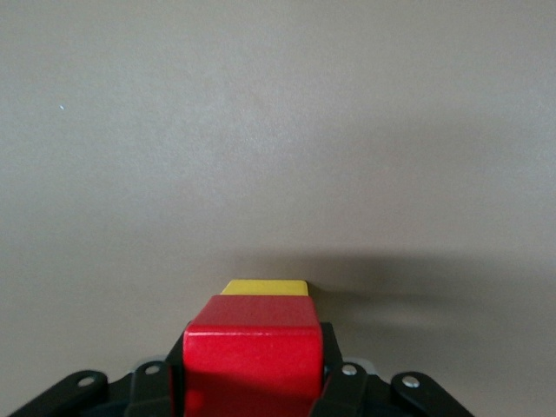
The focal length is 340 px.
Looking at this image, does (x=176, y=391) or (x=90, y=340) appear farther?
(x=90, y=340)

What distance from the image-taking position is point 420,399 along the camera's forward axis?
9.8 cm

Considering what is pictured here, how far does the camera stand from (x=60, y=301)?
8.98 inches

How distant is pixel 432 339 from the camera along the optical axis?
21.7cm

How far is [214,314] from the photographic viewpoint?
0.13m

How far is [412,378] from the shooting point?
108mm

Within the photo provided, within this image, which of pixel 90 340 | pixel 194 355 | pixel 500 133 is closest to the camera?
pixel 194 355

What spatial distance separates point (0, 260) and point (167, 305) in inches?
4.71

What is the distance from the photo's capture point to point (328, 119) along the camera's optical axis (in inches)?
8.34

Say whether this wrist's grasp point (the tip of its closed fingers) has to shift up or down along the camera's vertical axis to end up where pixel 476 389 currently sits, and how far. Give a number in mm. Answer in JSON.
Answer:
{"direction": "down", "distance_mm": 54}

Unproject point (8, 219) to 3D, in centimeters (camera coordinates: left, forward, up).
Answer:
(18.5, 22.6, -0.5)

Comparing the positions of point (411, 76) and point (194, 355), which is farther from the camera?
point (411, 76)

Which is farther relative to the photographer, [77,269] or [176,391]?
[77,269]

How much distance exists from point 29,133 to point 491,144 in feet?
0.98

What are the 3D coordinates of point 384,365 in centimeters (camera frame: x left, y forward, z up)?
(-6.8, 22.0, -10.1)

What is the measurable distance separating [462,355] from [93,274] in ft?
0.82

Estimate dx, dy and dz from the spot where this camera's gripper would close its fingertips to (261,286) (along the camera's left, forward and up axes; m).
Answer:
(0.001, 0.039, 0.018)

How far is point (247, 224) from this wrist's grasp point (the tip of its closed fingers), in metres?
0.08

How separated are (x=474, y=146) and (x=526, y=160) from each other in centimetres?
3.3

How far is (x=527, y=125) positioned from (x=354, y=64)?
11.4 cm

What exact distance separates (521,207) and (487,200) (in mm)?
21

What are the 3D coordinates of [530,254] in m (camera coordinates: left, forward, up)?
(-0.158, 0.211, -0.027)

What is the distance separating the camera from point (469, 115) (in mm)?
208

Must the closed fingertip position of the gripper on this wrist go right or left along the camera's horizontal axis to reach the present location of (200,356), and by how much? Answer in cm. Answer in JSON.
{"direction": "left", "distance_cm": 1.8}

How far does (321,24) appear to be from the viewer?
0.684 feet

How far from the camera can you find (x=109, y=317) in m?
0.23

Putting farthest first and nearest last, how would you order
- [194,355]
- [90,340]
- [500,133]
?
[90,340], [500,133], [194,355]
